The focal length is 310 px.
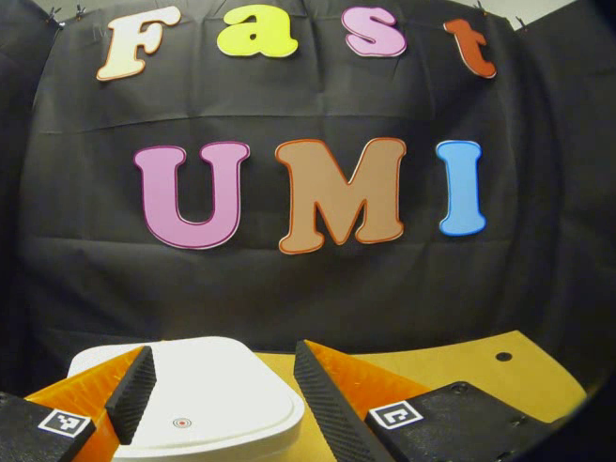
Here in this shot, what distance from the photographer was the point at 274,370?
656 mm

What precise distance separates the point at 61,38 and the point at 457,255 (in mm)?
1582

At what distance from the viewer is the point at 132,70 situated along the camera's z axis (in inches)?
25.08

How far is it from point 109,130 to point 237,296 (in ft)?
2.078

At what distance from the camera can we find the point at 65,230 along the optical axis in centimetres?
63.8

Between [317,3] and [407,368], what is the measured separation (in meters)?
1.150

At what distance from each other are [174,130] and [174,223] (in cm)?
27.4

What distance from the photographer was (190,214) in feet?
2.225

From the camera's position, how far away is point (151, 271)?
689 mm

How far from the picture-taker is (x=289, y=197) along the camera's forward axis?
0.692 meters

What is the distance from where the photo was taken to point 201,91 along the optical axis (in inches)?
25.76

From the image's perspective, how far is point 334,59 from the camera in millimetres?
665

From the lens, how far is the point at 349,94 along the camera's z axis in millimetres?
670

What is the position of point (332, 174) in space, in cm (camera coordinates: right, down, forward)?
(6.2, -14.7, 68.3)

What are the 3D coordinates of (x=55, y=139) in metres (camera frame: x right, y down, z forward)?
(-0.740, -0.312, 0.612)

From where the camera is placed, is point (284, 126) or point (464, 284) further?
point (464, 284)

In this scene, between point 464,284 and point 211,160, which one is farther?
point 464,284

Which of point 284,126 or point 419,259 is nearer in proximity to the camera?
point 284,126

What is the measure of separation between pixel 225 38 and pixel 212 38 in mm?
42

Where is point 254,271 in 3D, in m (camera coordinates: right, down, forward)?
(-0.127, 0.115, 0.716)

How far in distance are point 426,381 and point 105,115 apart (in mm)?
1162
